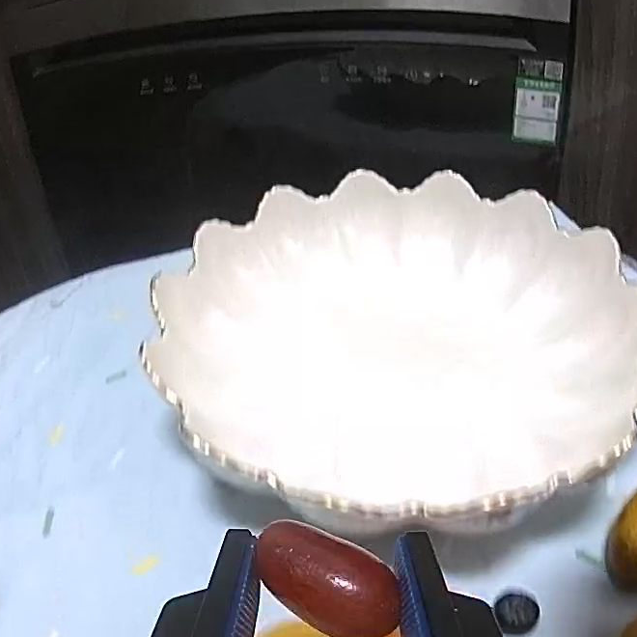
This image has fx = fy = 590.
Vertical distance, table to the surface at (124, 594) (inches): 0.0
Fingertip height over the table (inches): 5.0
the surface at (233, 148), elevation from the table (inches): 1.1
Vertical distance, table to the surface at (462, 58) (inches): 5.3
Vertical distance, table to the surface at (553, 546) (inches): 0.0
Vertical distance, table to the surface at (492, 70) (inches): 4.9
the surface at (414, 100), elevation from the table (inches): 3.4
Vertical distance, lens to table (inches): 9.5
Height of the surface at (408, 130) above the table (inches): 2.1
